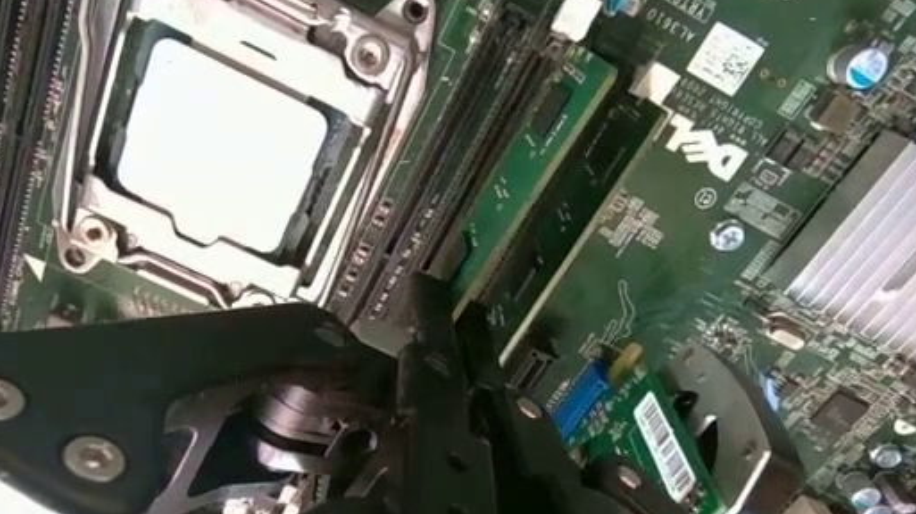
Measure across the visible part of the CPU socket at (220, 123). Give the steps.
True span ≈ 7.6 cm
Endpoints: (77, 89), (390, 164)
Span in pixels = √((390 − 77)² + (164 − 89)²) = 322 px
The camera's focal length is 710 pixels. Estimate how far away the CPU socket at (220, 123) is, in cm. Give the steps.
Depth = focal length × true span ÷ span in pixels = 710 × 7.6 ÷ 322 = 16.8 cm
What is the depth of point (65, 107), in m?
0.172
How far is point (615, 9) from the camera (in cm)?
14.9
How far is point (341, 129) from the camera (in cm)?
16.5
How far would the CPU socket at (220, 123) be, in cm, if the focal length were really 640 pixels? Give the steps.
Depth = focal length × true span ÷ span in pixels = 640 × 7.6 ÷ 322 = 15.1 cm
